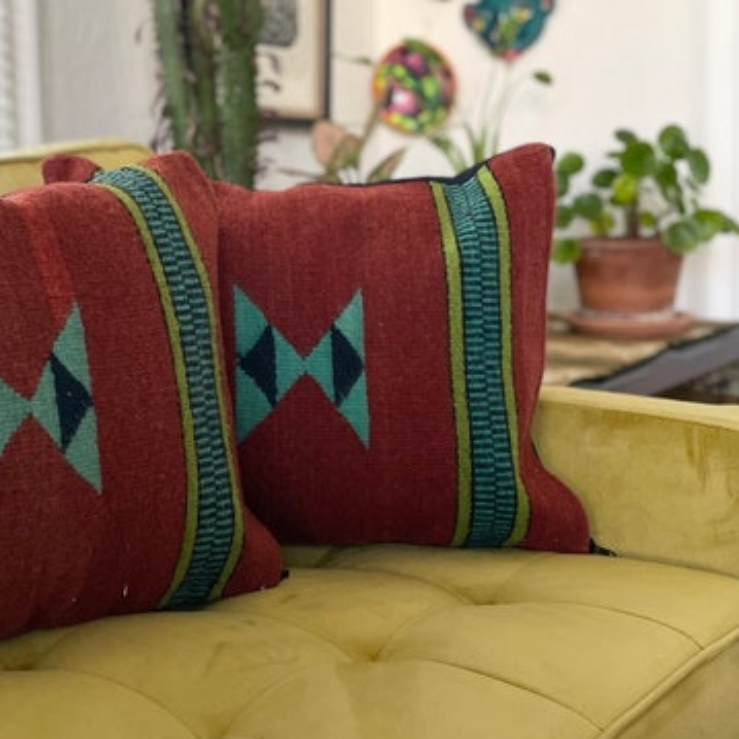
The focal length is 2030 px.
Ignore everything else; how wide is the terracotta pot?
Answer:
approximately 0.14 m
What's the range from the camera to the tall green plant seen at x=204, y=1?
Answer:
approximately 2.72 m
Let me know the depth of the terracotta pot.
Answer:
approximately 2.90 m
